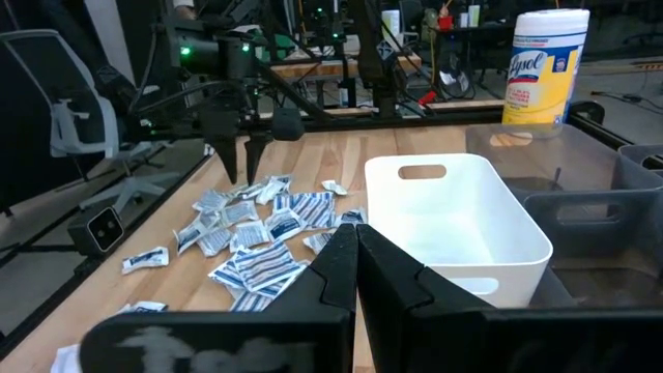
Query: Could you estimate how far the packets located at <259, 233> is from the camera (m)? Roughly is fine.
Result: About 0.42 m
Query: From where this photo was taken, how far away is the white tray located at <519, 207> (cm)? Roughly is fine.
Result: About 28 cm
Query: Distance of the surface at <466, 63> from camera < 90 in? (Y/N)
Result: N
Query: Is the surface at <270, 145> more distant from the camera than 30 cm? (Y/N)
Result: Y
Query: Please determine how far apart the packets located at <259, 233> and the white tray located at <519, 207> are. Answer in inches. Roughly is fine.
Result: About 11 in
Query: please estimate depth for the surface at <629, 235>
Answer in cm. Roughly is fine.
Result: About 31 cm
